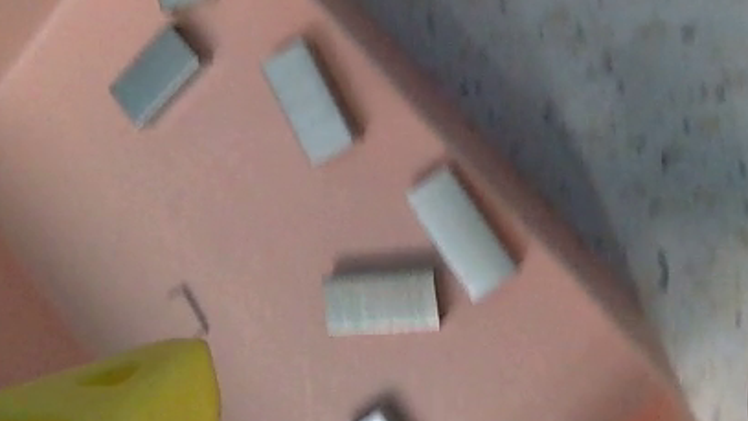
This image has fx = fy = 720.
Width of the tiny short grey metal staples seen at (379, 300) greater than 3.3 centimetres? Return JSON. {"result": false}
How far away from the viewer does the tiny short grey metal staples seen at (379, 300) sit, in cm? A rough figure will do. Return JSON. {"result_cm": 16}
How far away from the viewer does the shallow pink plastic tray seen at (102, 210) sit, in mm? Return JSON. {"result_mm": 183}
